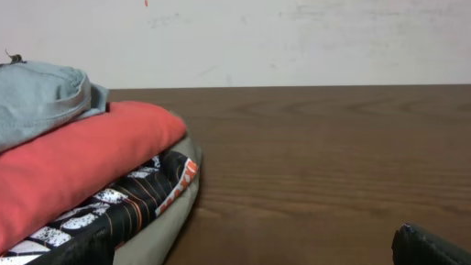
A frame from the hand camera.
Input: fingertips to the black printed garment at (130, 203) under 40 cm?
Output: Yes.
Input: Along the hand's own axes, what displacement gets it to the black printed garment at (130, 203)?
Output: Left by 10.8 cm, down by 9.5 cm and forward by 13.5 cm.
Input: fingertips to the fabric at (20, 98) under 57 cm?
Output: Yes.
